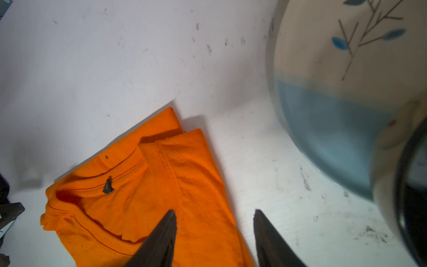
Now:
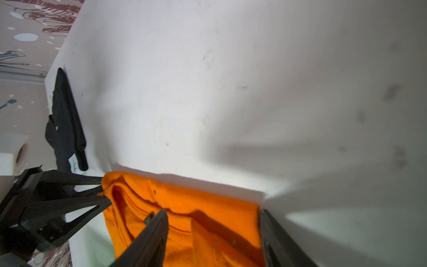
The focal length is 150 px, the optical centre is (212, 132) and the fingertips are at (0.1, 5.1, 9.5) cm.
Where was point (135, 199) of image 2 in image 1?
[89, 183]
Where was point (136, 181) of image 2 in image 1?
[87, 165]
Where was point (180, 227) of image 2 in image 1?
[133, 164]
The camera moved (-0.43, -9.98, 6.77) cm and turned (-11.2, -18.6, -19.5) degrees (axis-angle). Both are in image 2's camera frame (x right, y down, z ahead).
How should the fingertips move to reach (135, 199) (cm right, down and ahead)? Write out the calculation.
In image 1: (89, 183)
Lens distortion: small
Corrected for the turn = (89, 183) rotated by (11.2, 18.6, 19.5) degrees = (153, 119)
Shift in y = 119 - 199 = -80 px
Pixels from centre = 119 - 132 = -13 px
Depth = (focal length * move down - pixels from centre * move ahead) / shift = (150 * (-9.98) - (-13) * 6.77) / (-80) = (-1497 - (-88.01)) / (-80) = -1408.99 / (-80) = 17.6 cm
Right of the camera ≈ -9.1 cm
Down from the camera ≈ 7.3 cm
From the fingertips = (right, down, depth) - fingertips = (-9.1, 7.3, 17.6) - (0.1, 5.1, 9.5) = (-9.2, 2.2, 8.1) cm
Would closing now pinch that exact spot? no
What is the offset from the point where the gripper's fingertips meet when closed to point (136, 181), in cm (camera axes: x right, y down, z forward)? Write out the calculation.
In image 1: (87, 165)
Lens distortion: small
Corrected for the turn = (87, 165) rotated by (11.2, 18.6, 19.5) degrees = (155, 104)
Shift in y = 104 - 181 = -77 px
Pixels from centre = 104 - 132 = -28 px
Depth = (focal length * move down - pixels from centre * move ahead) / shift = (150 * (-9.98) - (-28) * 6.77) / (-77) = (-1497 - (-189.56)) / (-77) = -1307.44 / (-77) = 17.0 cm
Right of the camera ≈ -8.6 cm
Down from the camera ≈ 5.2 cm
From the fingertips = (right, down, depth) - fingertips = (-8.6, 5.2, 17.0) - (0.1, 5.1, 9.5) = (-8.7, 0.1, 7.5) cm
Would closing now pinch that exact spot? no
